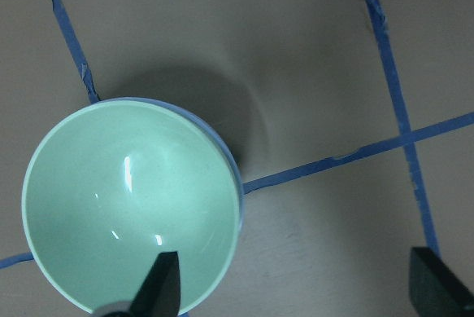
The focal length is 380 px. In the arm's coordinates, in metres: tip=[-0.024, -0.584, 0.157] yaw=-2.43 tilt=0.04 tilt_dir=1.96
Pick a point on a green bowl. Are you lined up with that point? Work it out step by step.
Green bowl: at (132, 180)
Going straight down, the gripper lands at: (280, 159)
Gap right in the picture ~ -0.126 m
Gap up in the picture ~ -0.013 m
Picture right, in the arm's axes = (cos(yaw), sin(yaw)) = (cos(-2.43), sin(-2.43)) = (-0.757, -0.653)
Picture up, in the arm's axes = (-sin(yaw), cos(yaw)) = (0.653, -0.757)
Move = gap right * picture right + gap up * picture up = -0.126 * (-0.757, -0.653) + (-0.013) * (0.653, -0.757) = (0.087, 0.092) m
Goal = tip + move = (-0.024, -0.584) + (0.087, 0.092) = (0.063, -0.492) m
Length of the move = sqrt(0.087**2 + 0.092**2) = 0.127 m
Lined up (within 0.02 m)? 0.127 >= 0.02, so no
